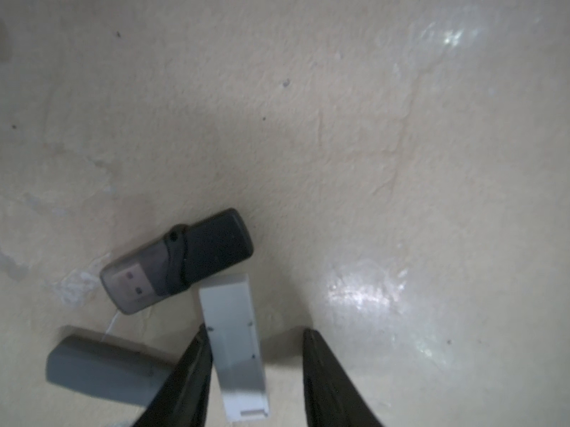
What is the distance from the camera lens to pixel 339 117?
0.246 feet

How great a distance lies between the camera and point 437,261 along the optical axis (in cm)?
8.9

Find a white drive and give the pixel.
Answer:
(235, 344)

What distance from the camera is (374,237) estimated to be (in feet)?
0.280

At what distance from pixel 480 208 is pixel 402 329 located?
4.8 centimetres

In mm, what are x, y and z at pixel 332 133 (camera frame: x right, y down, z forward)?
(14, -24, 76)

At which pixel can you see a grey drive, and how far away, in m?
(102, 366), 0.084 m

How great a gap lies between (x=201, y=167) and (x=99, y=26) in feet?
0.155

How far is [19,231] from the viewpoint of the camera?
75mm

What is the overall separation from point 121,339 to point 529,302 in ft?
0.496

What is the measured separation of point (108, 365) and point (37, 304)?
3.4 cm

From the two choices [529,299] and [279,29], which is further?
[529,299]

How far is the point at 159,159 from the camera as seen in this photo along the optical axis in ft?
0.241

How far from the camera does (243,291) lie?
7.9cm

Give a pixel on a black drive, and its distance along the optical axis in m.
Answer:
(184, 258), 0.075 m

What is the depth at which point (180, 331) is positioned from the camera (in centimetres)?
8.9

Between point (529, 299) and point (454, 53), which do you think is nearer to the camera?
point (454, 53)

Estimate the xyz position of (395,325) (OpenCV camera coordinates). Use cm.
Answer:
(4.0, 3.9, 9.4)

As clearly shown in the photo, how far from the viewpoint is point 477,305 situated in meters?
0.094
